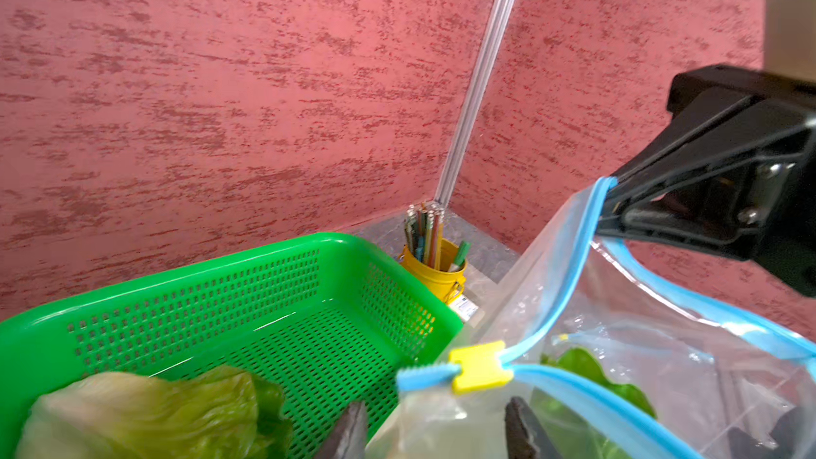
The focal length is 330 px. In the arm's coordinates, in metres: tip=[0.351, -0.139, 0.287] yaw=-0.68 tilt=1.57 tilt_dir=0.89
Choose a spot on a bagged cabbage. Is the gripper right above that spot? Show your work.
Bagged cabbage: pixel (133, 449)
Going straight down, the gripper lands at: (436, 414)
Error right in the picture ≈ -0.154 m
Error up in the picture ≈ 0.067 m, after correcting for the viewing angle (in raw pixels, the point is below the landing spot)
Picture right, in the arm's axes = (cos(yaw), sin(yaw)) = (cos(-0.68), sin(-0.68)) = (0.778, -0.629)
Picture up, in the arm's axes = (-sin(yaw), cos(yaw)) = (0.629, 0.778)
Move = error right × picture right + error up × picture up = -0.154 × (0.778, -0.629) + 0.067 × (0.629, 0.778) = (-0.078, 0.149) m
New position = tip + move = (0.351, -0.139) + (-0.078, 0.149) = (0.273, 0.010) m
Length of the move = √((-0.078)² + 0.149²) = 0.168 m
Lined up (within 0.02 m)? 0.168 ≥ 0.02, so no
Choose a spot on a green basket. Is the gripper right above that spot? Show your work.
Green basket: pixel (308, 311)
Going straight down, the gripper lands at: (436, 414)
Error right in the picture ≈ -0.114 m
Error up in the picture ≈ 0.305 m
Picture right, in the arm's axes = (cos(yaw), sin(yaw)) = (cos(-0.68), sin(-0.68)) = (0.778, -0.629)
Picture up, in the arm's axes = (-sin(yaw), cos(yaw)) = (0.629, 0.778)
Move = error right × picture right + error up × picture up = -0.114 × (0.778, -0.629) + 0.305 × (0.629, 0.778) = (0.103, 0.309) m
New position = tip + move = (0.351, -0.139) + (0.103, 0.309) = (0.454, 0.170) m
Length of the move = √(0.103² + 0.309²) = 0.326 m
Lined up (within 0.02 m)? 0.326 ≥ 0.02, so no
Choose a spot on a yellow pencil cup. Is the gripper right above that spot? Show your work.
Yellow pencil cup: pixel (444, 283)
Going straight down, the gripper lands at: (436, 414)
Error right in the picture ≈ 0.062 m
Error up in the picture ≈ 0.318 m
Picture right, in the arm's axes = (cos(yaw), sin(yaw)) = (cos(-0.68), sin(-0.68)) = (0.778, -0.629)
Picture up, in the arm's axes = (-sin(yaw), cos(yaw)) = (0.629, 0.778)
Move = error right × picture right + error up × picture up = 0.062 × (0.778, -0.629) + 0.318 × (0.629, 0.778) = (0.248, 0.208) m
New position = tip + move = (0.351, -0.139) + (0.248, 0.208) = (0.599, 0.069) m
Length of the move = √(0.248² + 0.208²) = 0.324 m
Lined up (within 0.02 m)? 0.324 ≥ 0.02, so no
